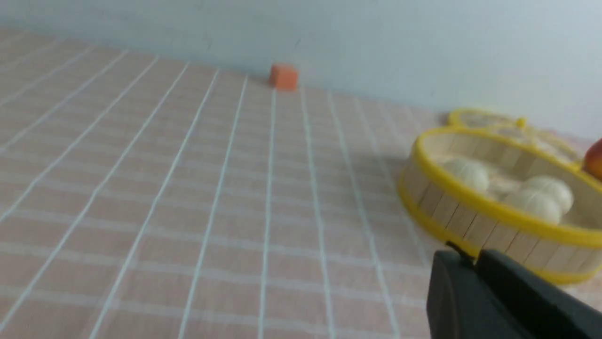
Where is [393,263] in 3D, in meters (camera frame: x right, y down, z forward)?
(0.076, 0.074, 0.358)

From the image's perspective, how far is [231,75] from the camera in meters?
0.652

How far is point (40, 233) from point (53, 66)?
31.4 cm

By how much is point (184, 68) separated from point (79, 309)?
443mm

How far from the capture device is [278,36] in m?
0.662

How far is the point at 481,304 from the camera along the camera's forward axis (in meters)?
0.090

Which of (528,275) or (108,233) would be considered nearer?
(528,275)

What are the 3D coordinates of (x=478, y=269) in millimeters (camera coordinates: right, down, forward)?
(42, 23, 102)

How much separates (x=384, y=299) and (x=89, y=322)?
19.7 centimetres

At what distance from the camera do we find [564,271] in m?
0.386

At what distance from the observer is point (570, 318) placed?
0.281 feet

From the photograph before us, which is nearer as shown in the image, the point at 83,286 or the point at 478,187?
the point at 83,286

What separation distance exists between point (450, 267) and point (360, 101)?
2.022ft

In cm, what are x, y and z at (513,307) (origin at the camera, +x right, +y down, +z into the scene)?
(4.5, 2.8, 9.1)

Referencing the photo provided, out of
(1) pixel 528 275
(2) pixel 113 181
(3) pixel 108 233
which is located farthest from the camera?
(2) pixel 113 181

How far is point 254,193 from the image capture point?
1.302 ft

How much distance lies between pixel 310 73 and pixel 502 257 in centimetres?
61.8

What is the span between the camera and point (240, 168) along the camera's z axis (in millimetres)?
431

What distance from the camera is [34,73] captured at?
49.5 centimetres

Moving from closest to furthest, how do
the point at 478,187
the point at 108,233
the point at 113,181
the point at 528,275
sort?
1. the point at 528,275
2. the point at 108,233
3. the point at 113,181
4. the point at 478,187

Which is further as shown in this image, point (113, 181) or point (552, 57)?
point (552, 57)

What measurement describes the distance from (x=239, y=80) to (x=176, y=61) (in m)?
0.099

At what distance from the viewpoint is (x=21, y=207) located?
0.308 meters
